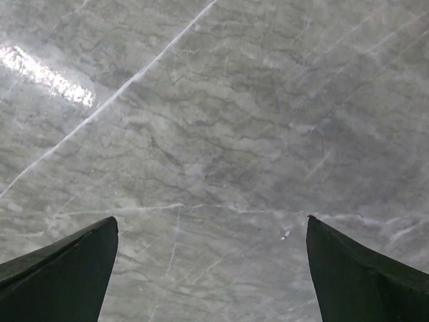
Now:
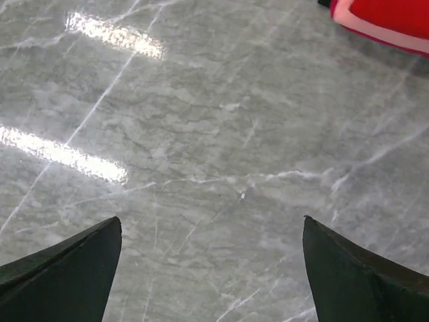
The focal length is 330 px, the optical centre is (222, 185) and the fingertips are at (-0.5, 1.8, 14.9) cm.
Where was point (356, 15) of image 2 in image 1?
out of view
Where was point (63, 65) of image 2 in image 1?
[73, 24]
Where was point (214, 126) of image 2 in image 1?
[276, 149]
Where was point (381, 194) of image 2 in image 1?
out of view
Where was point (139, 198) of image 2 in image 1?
[157, 218]
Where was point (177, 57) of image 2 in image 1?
[248, 48]
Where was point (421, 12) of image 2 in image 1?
out of view
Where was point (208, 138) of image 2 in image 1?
[263, 162]
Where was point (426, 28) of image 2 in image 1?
out of view
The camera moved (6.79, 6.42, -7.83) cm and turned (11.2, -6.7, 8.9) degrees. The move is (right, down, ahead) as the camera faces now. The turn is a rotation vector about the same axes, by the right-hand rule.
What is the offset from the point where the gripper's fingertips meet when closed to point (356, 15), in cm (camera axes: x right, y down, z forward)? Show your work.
Same point in image 1: out of view, so can't triangulate
Depth by eye ≈ 20.8 cm
Right of the camera ≈ 8.6 cm
Down from the camera ≈ -10.9 cm
Offset = (right, down, depth) − fingertips = (8.6, -10.9, 20.8) − (-0.5, 1.8, 14.9) = (9.1, -12.7, 5.9) cm
Would closing now pinch that exact spot? no
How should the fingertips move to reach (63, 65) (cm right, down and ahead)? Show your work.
Same point in image 1: (73, 24)
Lens distortion: small
With the camera's turn undone = (73, 24) rotated by (-11.2, 6.7, -8.9) degrees = (109, 122)
Disparity in y = 122 − 65 = 57 px
Pixels from centre = 122 − 185 = -63 px
Depth = (focal length × move down − pixels from centre × move ahead) / disparity = (330 × 6.42 − (-63) × (-7.83)) / 57 = (2118.6 − 493.29) / 57 = 1625.31 / 57 = 28.5 cm
Right of the camera ≈ -14.0 cm
Down from the camera ≈ -10.5 cm
Offset = (right, down, depth) − fingertips = (-14.0, -10.5, 28.5) − (-0.5, 1.8, 14.9) = (-13.5, -12.3, 13.6) cm
Would closing now pinch that exact spot? no
